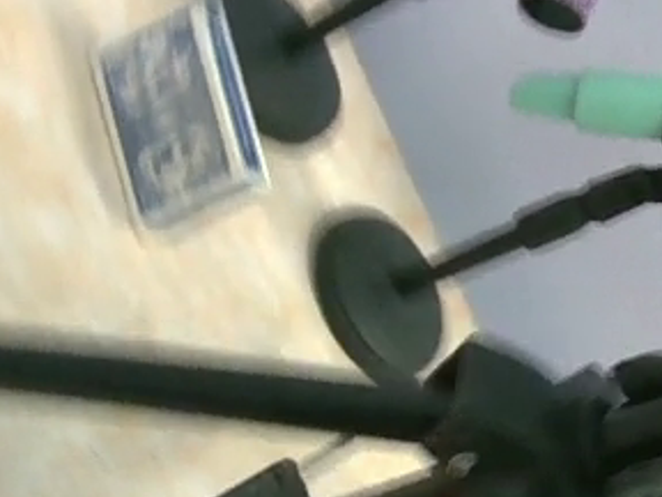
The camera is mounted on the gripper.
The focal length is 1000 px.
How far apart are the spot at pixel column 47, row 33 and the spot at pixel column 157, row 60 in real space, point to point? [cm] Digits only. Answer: 5.0
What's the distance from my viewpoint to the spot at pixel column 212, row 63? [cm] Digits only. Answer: 48.1
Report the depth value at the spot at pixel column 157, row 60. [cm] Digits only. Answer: 49.7
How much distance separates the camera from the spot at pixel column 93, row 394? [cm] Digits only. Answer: 20.0
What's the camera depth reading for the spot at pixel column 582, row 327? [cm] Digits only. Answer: 73.0
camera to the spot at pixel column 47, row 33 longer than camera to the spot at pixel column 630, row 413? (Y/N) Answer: Y
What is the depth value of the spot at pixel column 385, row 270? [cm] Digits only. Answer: 60.7
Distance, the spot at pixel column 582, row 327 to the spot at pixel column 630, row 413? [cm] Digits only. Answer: 56.1
